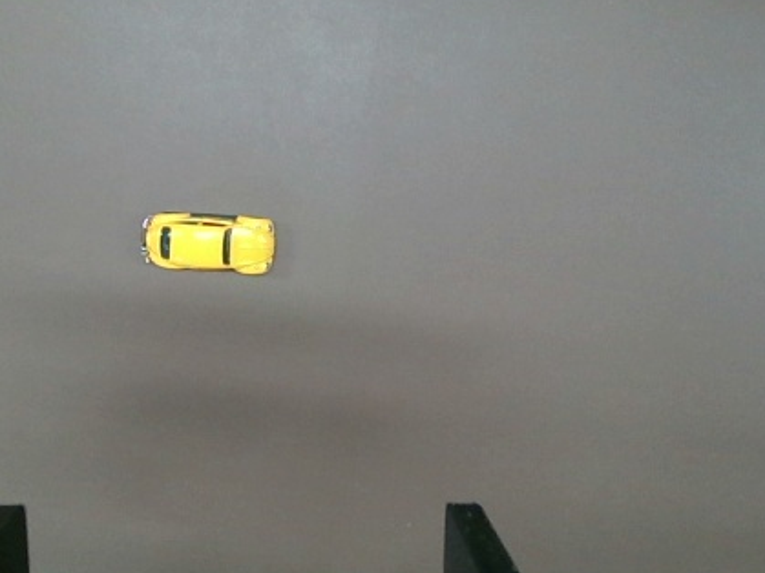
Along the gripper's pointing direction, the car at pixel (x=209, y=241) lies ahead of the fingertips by 15.9 in.
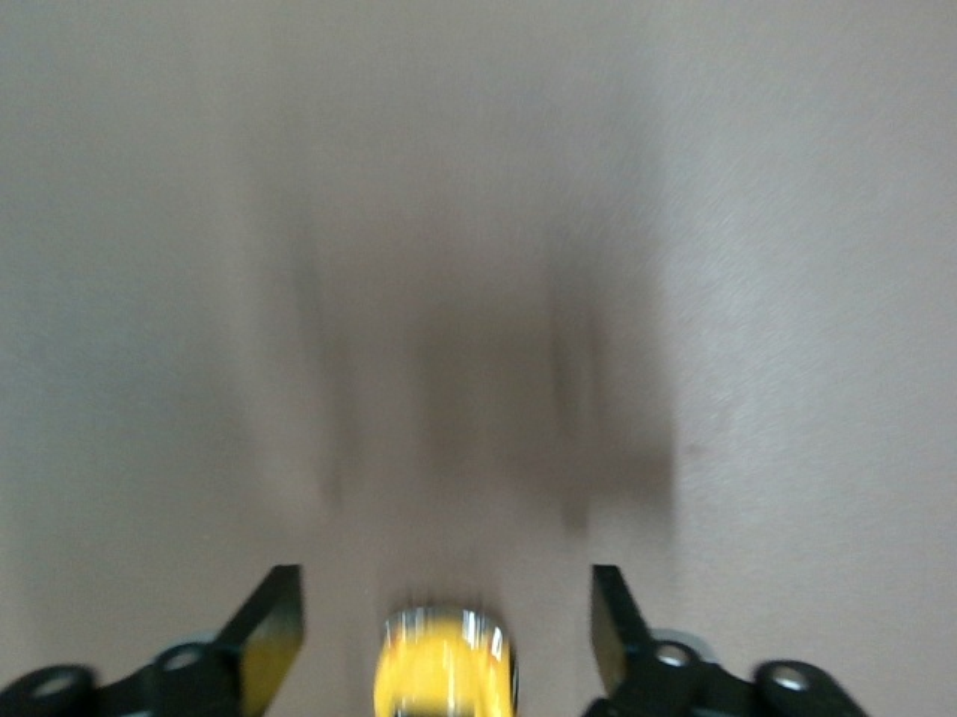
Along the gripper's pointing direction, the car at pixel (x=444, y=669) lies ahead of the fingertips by 0.5 in.
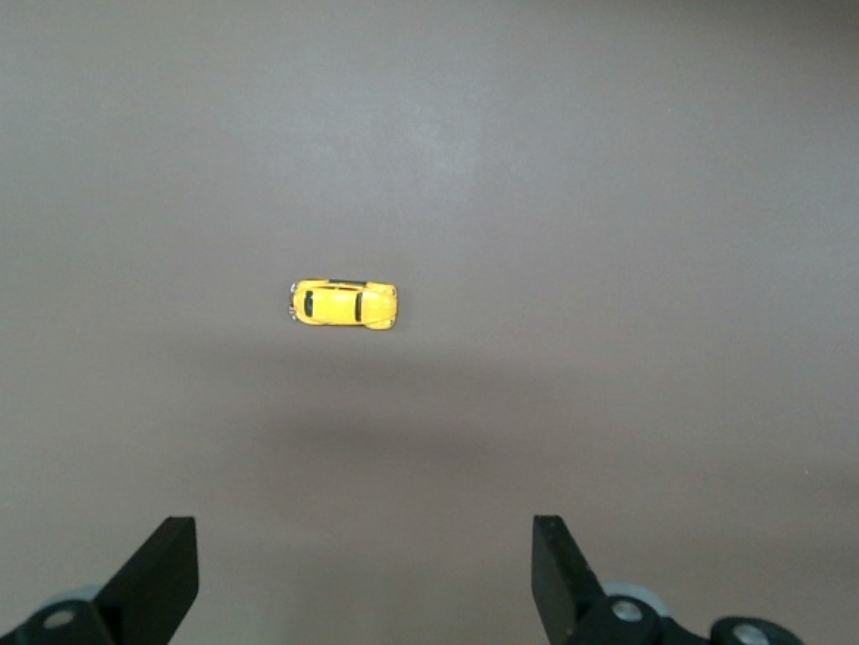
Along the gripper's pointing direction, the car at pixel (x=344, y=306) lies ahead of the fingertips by 15.8 in.
